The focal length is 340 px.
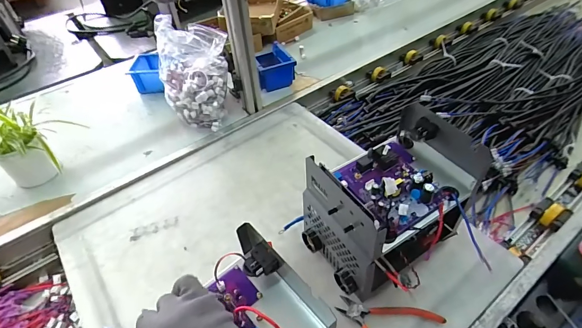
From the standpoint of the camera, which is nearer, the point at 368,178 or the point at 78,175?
the point at 368,178

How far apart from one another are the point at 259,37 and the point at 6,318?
87.8cm

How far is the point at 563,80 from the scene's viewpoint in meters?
0.94

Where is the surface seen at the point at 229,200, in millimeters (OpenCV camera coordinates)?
(-119, 71, 670)

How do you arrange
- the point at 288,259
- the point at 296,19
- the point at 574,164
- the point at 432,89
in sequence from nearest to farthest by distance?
the point at 288,259, the point at 574,164, the point at 432,89, the point at 296,19

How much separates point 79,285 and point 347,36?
1.03m

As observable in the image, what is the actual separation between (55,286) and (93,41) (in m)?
0.92

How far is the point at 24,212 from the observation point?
2.223 feet

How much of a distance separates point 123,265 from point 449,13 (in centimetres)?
126.3

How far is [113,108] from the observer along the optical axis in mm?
947

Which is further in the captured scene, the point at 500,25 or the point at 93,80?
the point at 500,25

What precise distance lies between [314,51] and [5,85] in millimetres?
915

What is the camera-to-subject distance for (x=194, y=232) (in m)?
0.62

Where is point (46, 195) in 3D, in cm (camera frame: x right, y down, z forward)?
(-51.3, 6.6, 72.2)

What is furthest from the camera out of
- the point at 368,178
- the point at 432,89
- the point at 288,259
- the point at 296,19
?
the point at 296,19

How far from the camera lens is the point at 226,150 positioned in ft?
2.55

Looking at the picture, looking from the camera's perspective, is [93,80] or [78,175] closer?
[78,175]

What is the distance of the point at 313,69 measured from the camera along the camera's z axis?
3.240 feet

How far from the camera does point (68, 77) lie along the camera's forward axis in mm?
1052

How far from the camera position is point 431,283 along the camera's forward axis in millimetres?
512

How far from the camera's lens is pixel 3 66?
1.09m

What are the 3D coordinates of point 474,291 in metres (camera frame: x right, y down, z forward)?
(0.269, 0.187, 0.505)

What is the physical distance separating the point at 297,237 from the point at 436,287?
0.23 m
